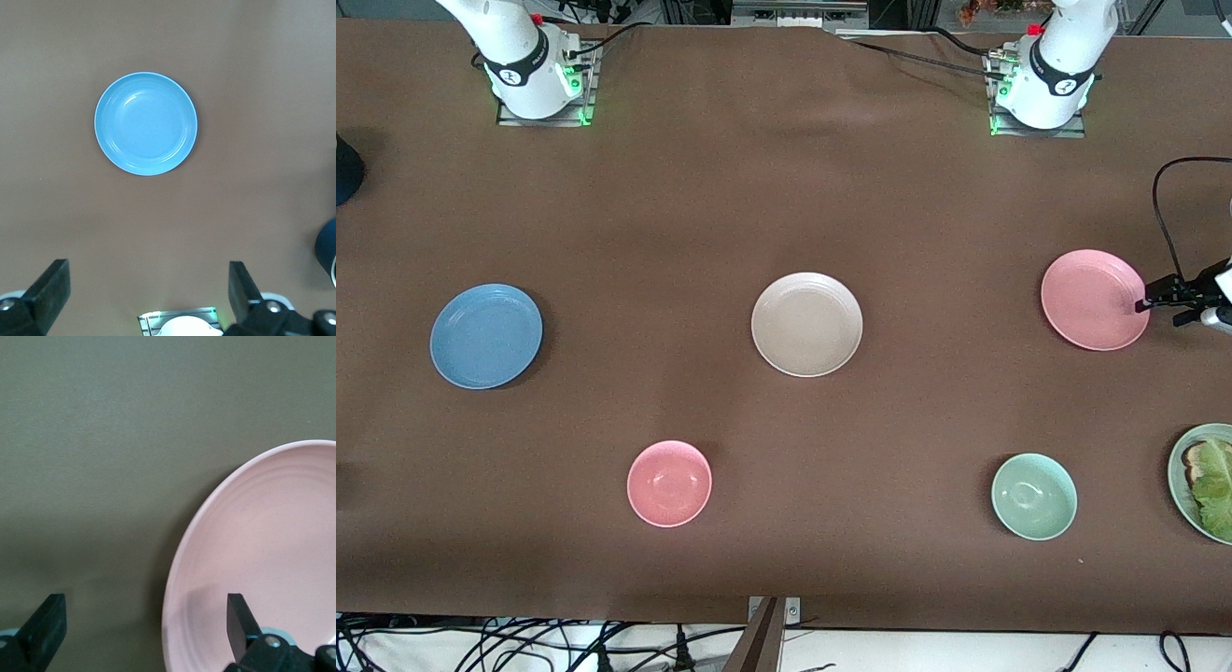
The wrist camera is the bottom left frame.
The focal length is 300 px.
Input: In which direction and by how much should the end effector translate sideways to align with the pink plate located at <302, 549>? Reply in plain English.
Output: I need to move sideways to line up with the pink plate located at <302, 549>, and the move is 10.3 centimetres right.
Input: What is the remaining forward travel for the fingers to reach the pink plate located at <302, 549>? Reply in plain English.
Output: Depth-wise, along the approach, the pink plate located at <302, 549> lies in front of the fingers by 4.0 centimetres.
